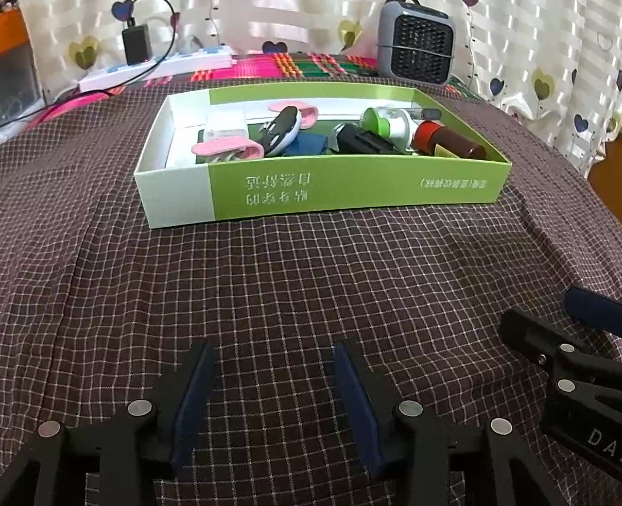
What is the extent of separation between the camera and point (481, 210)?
0.671 ft

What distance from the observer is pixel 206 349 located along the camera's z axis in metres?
0.096

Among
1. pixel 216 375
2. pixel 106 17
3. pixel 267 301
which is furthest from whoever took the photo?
pixel 106 17

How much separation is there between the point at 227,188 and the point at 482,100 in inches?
19.90

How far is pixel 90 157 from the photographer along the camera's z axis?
0.215 m

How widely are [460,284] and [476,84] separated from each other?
61.2 cm

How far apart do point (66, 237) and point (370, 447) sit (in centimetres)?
19.4

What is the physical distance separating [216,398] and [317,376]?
4.0 cm

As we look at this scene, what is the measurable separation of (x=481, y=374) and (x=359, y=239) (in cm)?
9.3

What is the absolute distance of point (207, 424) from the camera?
97 mm

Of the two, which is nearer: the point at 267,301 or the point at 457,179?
the point at 267,301

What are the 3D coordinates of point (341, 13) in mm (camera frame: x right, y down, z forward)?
(70, -432, 454)

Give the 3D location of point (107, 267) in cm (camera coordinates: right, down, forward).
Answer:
(-10.5, 0.7, 14.0)

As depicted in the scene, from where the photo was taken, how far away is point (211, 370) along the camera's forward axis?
0.097m

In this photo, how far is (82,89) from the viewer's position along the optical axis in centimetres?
35.8

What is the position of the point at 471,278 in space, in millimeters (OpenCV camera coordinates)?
(90, 13, 161)

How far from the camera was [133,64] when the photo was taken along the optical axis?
38.4cm

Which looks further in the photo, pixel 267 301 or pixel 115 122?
pixel 115 122

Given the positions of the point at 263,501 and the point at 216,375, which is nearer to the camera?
the point at 263,501

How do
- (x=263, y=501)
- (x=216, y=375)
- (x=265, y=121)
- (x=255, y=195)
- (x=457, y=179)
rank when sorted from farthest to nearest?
1. (x=265, y=121)
2. (x=457, y=179)
3. (x=255, y=195)
4. (x=216, y=375)
5. (x=263, y=501)

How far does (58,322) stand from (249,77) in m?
0.377

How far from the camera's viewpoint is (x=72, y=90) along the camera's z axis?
0.380 metres

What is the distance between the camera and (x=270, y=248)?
0.523 feet
